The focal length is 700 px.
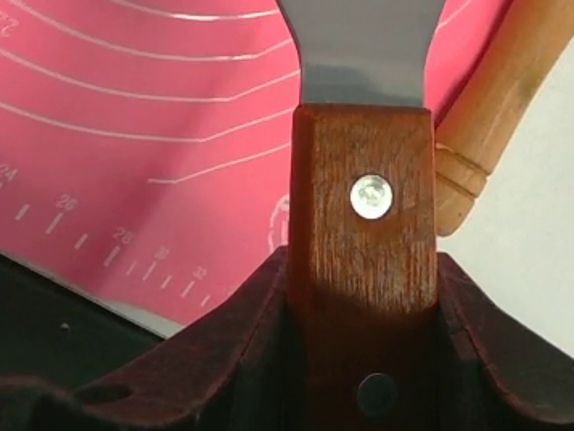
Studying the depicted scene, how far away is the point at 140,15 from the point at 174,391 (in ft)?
0.465

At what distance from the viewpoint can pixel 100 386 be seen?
80 mm

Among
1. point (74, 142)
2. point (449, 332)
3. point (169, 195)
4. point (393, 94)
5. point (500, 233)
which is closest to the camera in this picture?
point (449, 332)

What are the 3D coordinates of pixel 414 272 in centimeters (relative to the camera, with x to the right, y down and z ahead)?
(2.0, 0.9, 11.0)

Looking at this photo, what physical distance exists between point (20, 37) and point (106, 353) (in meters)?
0.108

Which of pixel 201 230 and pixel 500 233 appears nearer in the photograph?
pixel 201 230

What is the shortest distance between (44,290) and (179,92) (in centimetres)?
7.0

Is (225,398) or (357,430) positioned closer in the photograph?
(225,398)

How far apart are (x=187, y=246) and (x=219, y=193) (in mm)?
20

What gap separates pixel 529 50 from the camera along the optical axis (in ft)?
0.867

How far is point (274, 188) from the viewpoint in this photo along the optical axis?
0.249 metres

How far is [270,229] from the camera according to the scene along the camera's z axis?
10.13 inches

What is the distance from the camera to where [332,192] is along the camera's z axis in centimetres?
11.1

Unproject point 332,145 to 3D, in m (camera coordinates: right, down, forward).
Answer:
(0.007, -0.011, 0.112)

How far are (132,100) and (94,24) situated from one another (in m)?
0.024

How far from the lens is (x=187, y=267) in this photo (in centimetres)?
24.2

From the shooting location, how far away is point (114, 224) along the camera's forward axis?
0.716 ft

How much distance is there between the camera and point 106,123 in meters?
0.203

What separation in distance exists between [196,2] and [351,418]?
0.448 ft

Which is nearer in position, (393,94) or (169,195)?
(393,94)

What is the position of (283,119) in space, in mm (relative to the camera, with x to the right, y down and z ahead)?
(-1, -33, 239)

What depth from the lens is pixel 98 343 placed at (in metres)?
0.236

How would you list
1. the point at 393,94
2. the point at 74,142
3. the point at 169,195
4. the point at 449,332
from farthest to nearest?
the point at 169,195 → the point at 74,142 → the point at 393,94 → the point at 449,332
